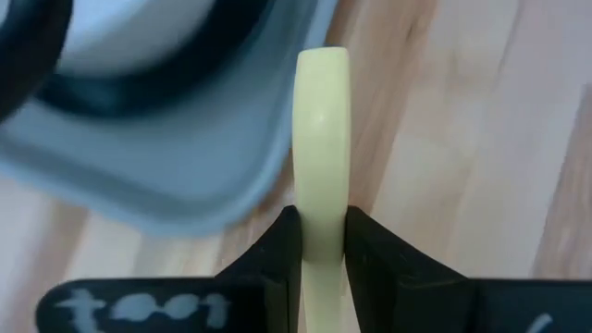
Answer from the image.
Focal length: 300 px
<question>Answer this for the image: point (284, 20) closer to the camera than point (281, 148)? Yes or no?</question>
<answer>No.</answer>
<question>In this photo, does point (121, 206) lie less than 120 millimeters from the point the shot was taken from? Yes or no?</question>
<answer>No.</answer>
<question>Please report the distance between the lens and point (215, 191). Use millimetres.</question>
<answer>184</answer>
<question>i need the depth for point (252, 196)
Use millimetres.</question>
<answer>161</answer>
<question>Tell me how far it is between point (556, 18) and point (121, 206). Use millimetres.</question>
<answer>275</answer>
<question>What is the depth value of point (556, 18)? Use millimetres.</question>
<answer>166</answer>
